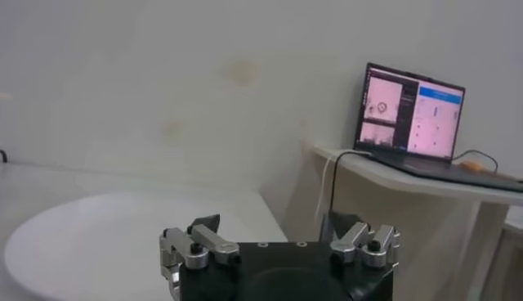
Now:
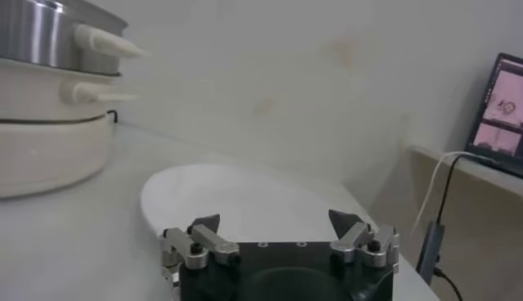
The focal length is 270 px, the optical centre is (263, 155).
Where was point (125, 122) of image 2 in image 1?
[15, 160]
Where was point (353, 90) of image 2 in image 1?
[252, 103]
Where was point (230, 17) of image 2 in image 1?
[121, 44]
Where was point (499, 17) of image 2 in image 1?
[363, 33]
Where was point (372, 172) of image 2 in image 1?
[282, 176]
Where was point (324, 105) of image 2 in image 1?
[228, 120]
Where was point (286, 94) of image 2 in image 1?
[189, 113]
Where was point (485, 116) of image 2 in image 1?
[366, 116]
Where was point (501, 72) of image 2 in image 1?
[371, 78]
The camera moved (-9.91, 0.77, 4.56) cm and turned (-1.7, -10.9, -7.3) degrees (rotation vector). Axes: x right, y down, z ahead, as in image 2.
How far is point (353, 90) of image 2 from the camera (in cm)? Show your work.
Match in image 1: (252, 103)
Lens distortion: small
Corrected for the turn = (252, 103) rotated by (1.7, 10.9, 7.3) degrees = (311, 96)
Parallax in x = 311 - 353 = -42 px
Pixels from centre = 311 - 263 = 48 px
Depth = (focal length * move right - pixels from centre * move ahead) / parallax = (270 * (-9.91) - 48 * 4.56) / (-42) = (-2675.7 - 218.88) / (-42) = -2894.58 / (-42) = 68.9 cm
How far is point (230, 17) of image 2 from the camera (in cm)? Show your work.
Match in image 1: (121, 44)
Lens distortion: small
Corrected for the turn = (121, 44) rotated by (1.7, 10.9, 7.3) degrees = (194, 30)
Parallax in x = 194 - 230 = -36 px
Pixels from centre = 194 - 263 = -69 px
Depth = (focal length * move right - pixels from centre * move ahead) / parallax = (270 * (-9.91) - (-69) * 4.56) / (-36) = (-2675.7 - (-314.64)) / (-36) = -2361.06 / (-36) = 65.6 cm
